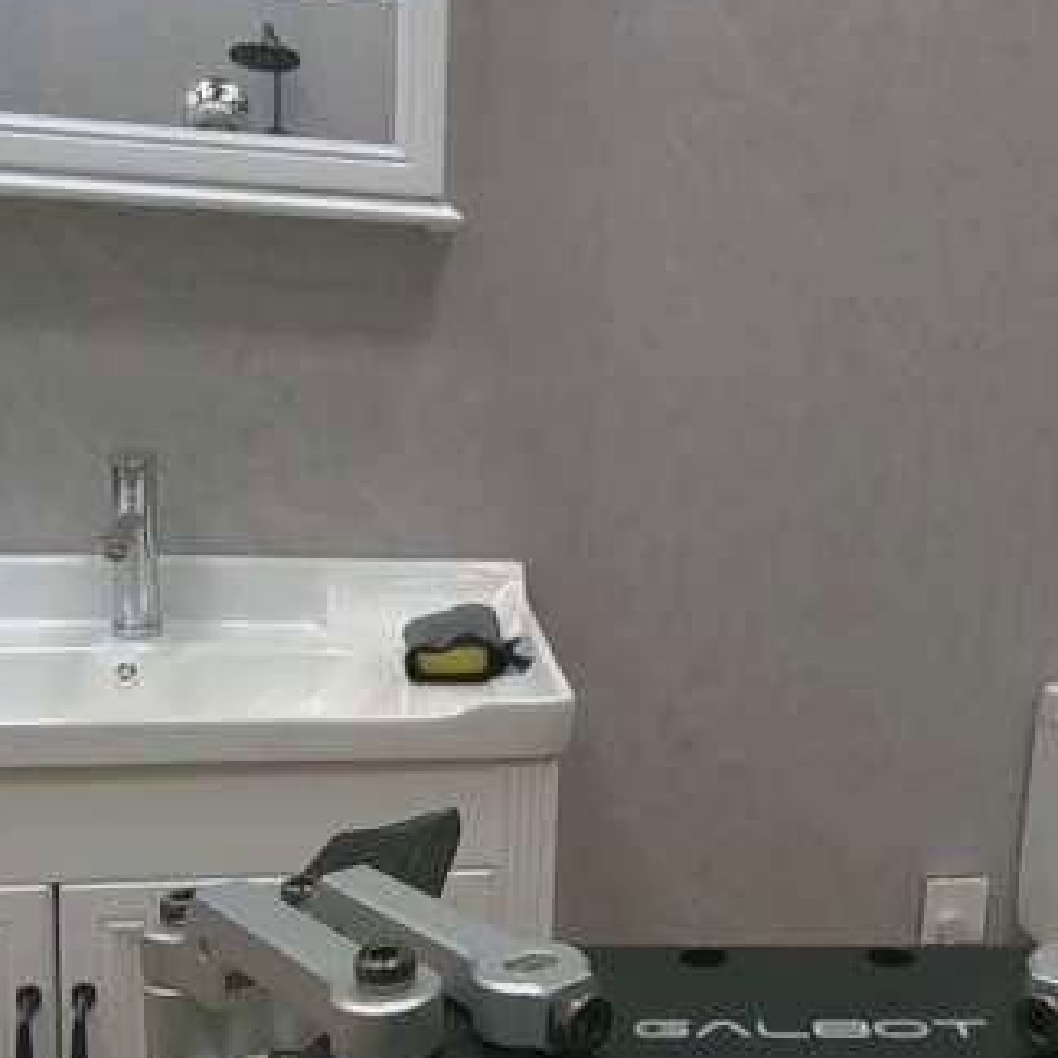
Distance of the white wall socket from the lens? 1.638 m
